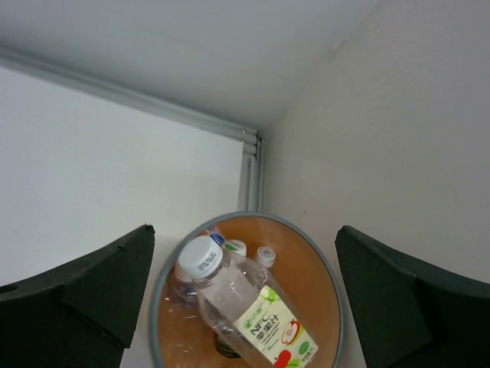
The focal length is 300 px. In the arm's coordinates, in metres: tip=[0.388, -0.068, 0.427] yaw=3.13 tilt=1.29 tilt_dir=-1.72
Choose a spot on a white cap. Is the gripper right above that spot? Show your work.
White cap: pixel (201, 256)
Spot straight below the gripper: (168, 276)
Gap right in the image ≈ 0.021 m
Gap up in the image ≈ 0.014 m
Image right, in the arm's axes = (cos(yaw), sin(yaw)) = (cos(3.13), sin(3.13)) = (-1.000, 0.012)
Image up, in the arm's axes = (-sin(yaw), cos(yaw)) = (-0.012, -1.000)
Move = gap right * image right + gap up * image up = 0.021 * (-1.000, 0.012) + 0.014 * (-0.012, -1.000) = (-0.021, -0.014) m
Goal = tip + move = (0.388, -0.068) + (-0.021, -0.014) = (0.367, -0.082) m
Length of the move = sqrt((-0.021)^2 + (-0.014)^2) = 0.025 m
Lined up (within 0.02 m)? 0.025 >= 0.02, so no
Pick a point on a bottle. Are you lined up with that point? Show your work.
Bottle: pixel (243, 304)
Spot straight below the gripper: (168, 276)
Gap right in the image ≈ 0.069 m
Gap up in the image ≈ -0.028 m
Image right, in the arm's axes = (cos(yaw), sin(yaw)) = (cos(3.13), sin(3.13)) = (-1.000, 0.012)
Image up, in the arm's axes = (-sin(yaw), cos(yaw)) = (-0.012, -1.000)
Move = gap right * image right + gap up * image up = 0.069 * (-1.000, 0.012) + (-0.028) * (-0.012, -1.000) = (-0.069, 0.029) m
Goal = tip + move = (0.388, -0.068) + (-0.069, 0.029) = (0.319, -0.039) m
Length of the move = sqrt((-0.069)^2 + 0.029^2) = 0.075 m
Lined up (within 0.02 m)? 0.075 >= 0.02, so no
